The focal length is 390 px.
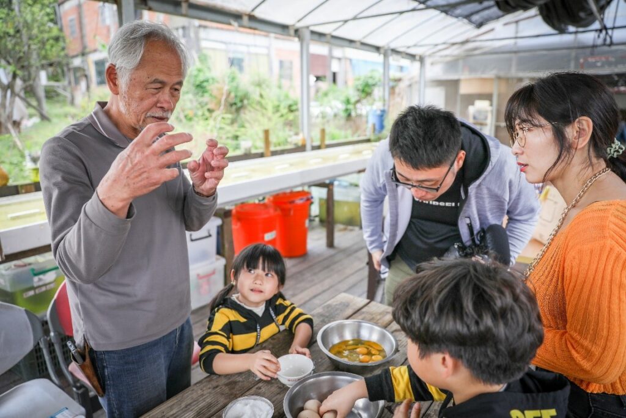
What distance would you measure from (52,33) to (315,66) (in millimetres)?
6615

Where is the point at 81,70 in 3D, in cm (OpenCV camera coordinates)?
(-334, -200, 560)

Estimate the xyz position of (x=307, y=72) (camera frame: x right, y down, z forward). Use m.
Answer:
(-0.08, -1.85, 5.25)

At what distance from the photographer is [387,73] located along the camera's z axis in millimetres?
7230

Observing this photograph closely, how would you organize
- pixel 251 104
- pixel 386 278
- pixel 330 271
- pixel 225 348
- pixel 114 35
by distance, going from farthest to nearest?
pixel 251 104, pixel 330 271, pixel 386 278, pixel 225 348, pixel 114 35

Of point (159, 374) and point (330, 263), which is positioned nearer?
point (159, 374)

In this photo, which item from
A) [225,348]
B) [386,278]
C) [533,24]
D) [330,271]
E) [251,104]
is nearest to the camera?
[225,348]

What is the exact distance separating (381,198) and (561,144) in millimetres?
1371

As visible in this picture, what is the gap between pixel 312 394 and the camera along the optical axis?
1262 millimetres

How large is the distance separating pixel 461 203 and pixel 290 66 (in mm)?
8279

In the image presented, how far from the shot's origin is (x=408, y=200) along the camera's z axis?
212cm

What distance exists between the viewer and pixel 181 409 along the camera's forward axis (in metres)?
1.25

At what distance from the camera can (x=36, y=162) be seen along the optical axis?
326 cm

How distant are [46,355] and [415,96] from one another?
10099 mm

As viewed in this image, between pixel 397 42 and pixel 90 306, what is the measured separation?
706 centimetres

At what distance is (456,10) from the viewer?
659cm

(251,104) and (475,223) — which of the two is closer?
(475,223)

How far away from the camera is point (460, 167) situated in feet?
5.74

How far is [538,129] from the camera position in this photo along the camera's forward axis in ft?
3.77

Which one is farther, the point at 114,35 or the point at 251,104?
the point at 251,104

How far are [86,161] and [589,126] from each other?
1500mm

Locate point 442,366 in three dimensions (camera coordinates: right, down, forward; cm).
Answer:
(30, 37, 91)

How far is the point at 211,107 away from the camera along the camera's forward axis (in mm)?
7234
